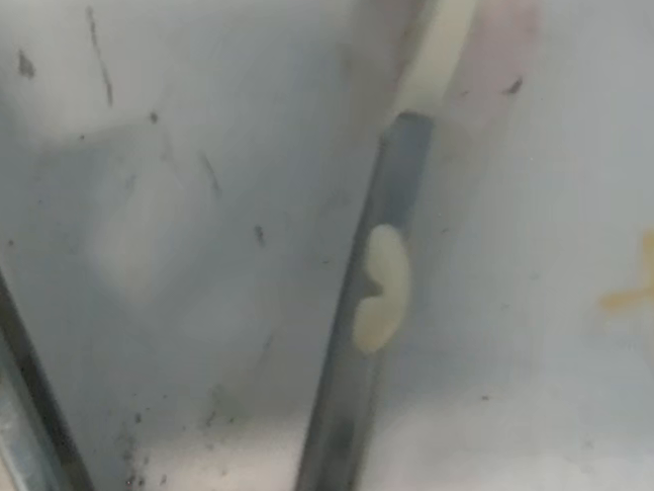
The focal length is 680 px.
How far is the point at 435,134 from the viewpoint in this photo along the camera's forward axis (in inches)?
5.85

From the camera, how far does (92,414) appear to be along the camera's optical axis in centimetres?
13.4

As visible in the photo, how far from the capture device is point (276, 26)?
0.470 feet

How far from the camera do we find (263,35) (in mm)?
143

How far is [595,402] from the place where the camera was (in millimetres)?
154

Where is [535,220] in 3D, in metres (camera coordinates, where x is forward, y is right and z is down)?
(0.153, 0.043, -0.005)

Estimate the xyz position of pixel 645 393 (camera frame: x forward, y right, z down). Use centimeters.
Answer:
(15.6, 6.7, 3.0)

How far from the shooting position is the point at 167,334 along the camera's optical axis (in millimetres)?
137

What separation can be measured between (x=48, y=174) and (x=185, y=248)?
0.103ft

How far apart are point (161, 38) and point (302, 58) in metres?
0.029

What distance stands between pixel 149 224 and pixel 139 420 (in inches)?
1.49

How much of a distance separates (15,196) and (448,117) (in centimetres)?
9.1

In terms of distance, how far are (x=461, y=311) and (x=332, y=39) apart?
0.060 metres

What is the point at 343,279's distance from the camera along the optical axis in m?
0.144

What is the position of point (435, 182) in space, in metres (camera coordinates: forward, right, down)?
(0.149, 0.022, -0.012)

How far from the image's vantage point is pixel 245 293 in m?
0.141

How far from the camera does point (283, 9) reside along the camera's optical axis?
144mm

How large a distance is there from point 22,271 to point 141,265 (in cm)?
2.4
